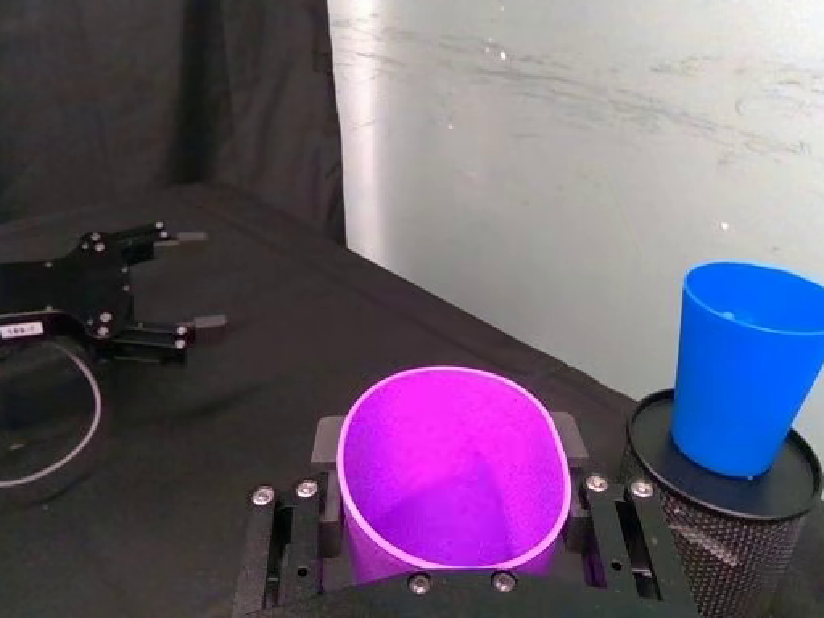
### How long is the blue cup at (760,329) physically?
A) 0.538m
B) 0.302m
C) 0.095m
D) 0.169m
C)

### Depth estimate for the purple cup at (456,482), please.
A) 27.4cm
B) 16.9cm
B)

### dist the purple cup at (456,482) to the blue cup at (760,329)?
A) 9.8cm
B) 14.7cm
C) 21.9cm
B)

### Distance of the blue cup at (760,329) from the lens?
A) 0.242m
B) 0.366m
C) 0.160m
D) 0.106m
A)

